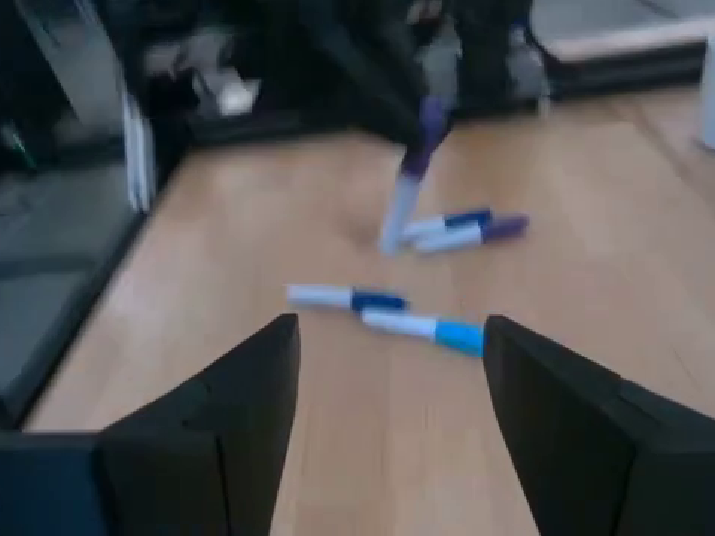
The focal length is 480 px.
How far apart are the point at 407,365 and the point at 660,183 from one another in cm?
26.0

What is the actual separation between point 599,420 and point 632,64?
54.3cm

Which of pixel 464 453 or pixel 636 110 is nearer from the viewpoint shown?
pixel 464 453

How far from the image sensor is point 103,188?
52.0cm

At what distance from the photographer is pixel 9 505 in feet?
0.118

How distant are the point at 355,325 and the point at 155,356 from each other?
0.457 feet

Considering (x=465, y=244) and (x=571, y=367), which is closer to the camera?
(x=571, y=367)

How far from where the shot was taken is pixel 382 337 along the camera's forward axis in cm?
31.3

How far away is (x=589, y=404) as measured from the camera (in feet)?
0.227

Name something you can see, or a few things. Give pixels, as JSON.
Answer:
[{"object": "white barrel", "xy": [399, 210]}]

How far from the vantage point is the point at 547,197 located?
0.396 meters

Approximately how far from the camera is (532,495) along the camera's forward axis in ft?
0.283

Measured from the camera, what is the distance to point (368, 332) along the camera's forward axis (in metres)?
0.318

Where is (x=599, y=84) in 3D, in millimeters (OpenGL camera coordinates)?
(246, 187, -498)

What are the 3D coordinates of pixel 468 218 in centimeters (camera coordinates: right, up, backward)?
(8.4, 3.8, -37.3)

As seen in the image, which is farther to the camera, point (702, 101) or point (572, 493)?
point (702, 101)

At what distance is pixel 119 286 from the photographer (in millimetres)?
394

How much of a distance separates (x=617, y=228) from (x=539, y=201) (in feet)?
0.202
